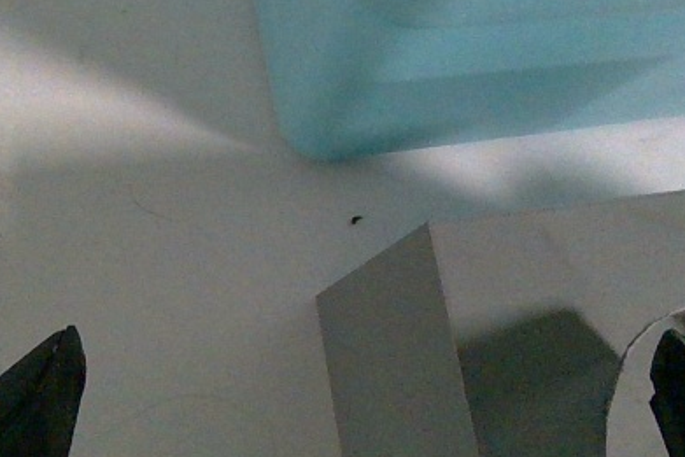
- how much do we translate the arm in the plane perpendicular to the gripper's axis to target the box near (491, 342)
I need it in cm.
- The offset is 2.0 centimeters right and 0.1 centimeters down.
